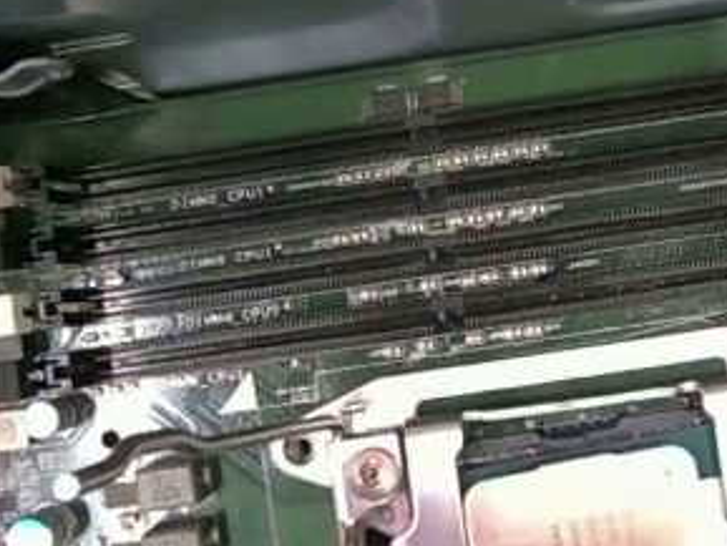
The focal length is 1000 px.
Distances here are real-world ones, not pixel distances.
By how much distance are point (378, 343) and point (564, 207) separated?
0.04 meters

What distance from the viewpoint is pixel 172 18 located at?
15.0 cm

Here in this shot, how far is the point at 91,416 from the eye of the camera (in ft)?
0.58

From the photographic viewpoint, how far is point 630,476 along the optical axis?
15.9 cm

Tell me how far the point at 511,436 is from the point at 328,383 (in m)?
0.03

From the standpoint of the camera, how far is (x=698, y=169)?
0.537ft

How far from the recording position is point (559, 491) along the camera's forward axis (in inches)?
6.29

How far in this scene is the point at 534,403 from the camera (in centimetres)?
16.6

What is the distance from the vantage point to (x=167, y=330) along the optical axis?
0.17 metres

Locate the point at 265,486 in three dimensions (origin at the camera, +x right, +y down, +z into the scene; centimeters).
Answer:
(-1.6, 3.6, 17.3)

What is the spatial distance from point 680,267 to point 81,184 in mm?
102

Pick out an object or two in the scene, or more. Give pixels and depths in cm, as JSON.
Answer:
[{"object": "thin locking lever", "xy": [199, 446], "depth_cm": 17.4}]

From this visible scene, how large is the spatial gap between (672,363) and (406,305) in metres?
0.05

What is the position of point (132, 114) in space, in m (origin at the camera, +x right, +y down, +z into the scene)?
(-0.039, -0.027, 0.174)

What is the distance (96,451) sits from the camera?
0.18 m
